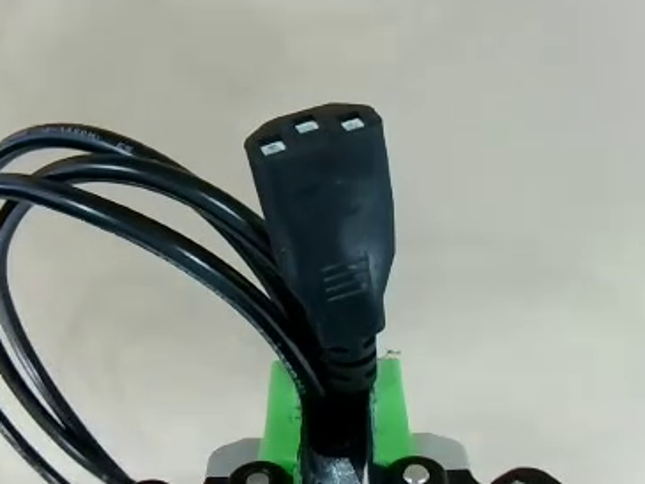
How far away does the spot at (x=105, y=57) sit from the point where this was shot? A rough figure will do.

27 centimeters

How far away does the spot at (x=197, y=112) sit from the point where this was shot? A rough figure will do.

28 centimeters

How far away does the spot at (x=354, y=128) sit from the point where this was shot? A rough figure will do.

10 centimeters

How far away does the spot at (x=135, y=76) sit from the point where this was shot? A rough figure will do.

27 centimeters

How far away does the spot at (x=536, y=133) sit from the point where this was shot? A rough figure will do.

26 centimeters

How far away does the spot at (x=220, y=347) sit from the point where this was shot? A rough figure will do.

32 centimeters

